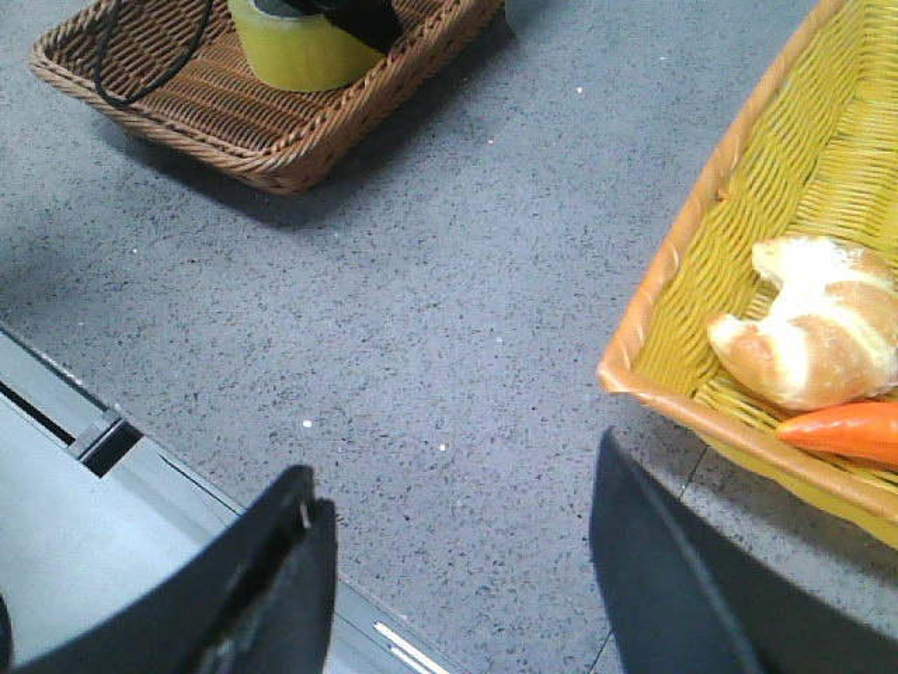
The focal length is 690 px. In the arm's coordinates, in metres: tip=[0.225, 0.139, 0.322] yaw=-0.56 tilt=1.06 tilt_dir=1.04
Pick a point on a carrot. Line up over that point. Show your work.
Carrot: at (859, 428)
Where the gripper would land: below the image
Gap right in the image ≈ 0.162 m
Gap up in the image ≈ 0.104 m
Image right, in the arm's axes = (cos(yaw), sin(yaw)) = (cos(-0.56), sin(-0.56)) = (0.847, -0.531)
Image up, in the arm's axes = (-sin(yaw), cos(yaw)) = (0.531, 0.847)
Move = gap right * image right + gap up * image up = 0.162 * (0.847, -0.531) + 0.104 * (0.531, 0.847) = (0.192, 0.002) m
Target = tip + move = (0.225, 0.139) + (0.192, 0.002) = (0.417, 0.141) m
Distance to move = sqrt(0.192^2 + 0.002^2) = 0.192 m
Lined up to begin with (within 0.02 m)? 0.192 >= 0.02, so no
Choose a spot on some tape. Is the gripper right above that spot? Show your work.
Tape: at (298, 52)
Where the gripper would land: below the image
Gap right in the image ≈ -0.112 m
Gap up in the image ≈ 0.405 m
Image right, in the arm's axes = (cos(yaw), sin(yaw)) = (cos(-0.56), sin(-0.56)) = (0.847, -0.531)
Image up, in the arm's axes = (-sin(yaw), cos(yaw)) = (0.531, 0.847)
Move = gap right * image right + gap up * image up = -0.112 * (0.847, -0.531) + 0.405 * (0.531, 0.847) = (0.120, 0.403) m
Target = tip + move = (0.225, 0.139) + (0.120, 0.403) = (0.345, 0.542) m
Distance to move = sqrt(0.120^2 + 0.403^2) = 0.420 m
Lined up (within 0.02 m)? 0.420 >= 0.02, so no
